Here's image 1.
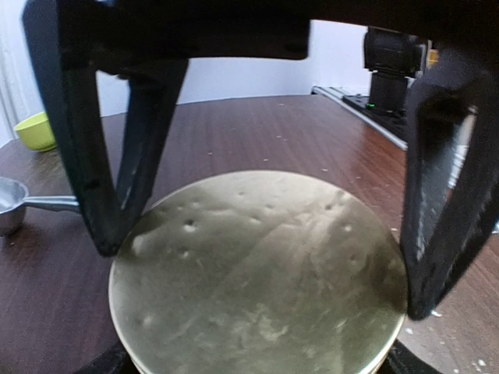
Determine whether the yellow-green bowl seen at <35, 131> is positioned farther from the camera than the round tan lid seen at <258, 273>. yes
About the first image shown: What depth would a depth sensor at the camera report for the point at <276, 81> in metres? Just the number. 0.516
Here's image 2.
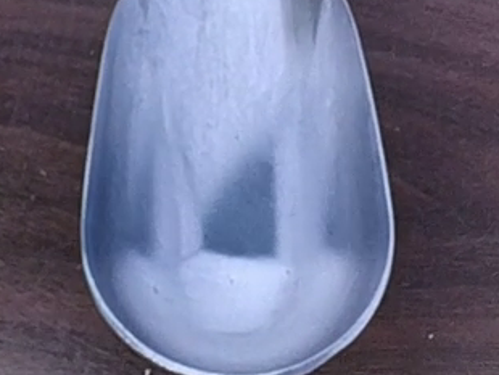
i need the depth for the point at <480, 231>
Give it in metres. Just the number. 0.148
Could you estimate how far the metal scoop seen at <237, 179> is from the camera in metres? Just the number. 0.121
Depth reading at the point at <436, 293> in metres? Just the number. 0.145
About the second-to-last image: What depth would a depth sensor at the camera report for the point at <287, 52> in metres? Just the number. 0.083
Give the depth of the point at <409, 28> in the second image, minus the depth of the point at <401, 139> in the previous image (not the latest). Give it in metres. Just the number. -0.146
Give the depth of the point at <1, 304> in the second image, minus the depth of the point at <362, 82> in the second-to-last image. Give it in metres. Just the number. -0.422
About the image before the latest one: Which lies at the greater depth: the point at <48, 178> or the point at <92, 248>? point at <48, 178>
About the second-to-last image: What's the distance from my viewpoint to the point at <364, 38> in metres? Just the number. 0.300
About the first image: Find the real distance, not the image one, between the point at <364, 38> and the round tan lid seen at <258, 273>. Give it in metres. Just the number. 0.367
